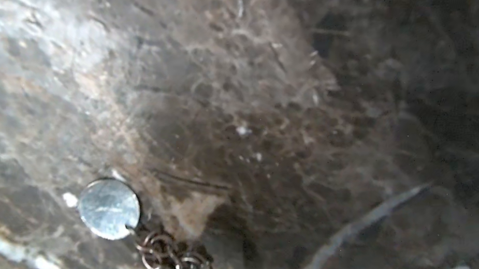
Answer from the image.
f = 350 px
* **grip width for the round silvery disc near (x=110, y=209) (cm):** 1.9
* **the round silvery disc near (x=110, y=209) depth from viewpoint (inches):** 3.9
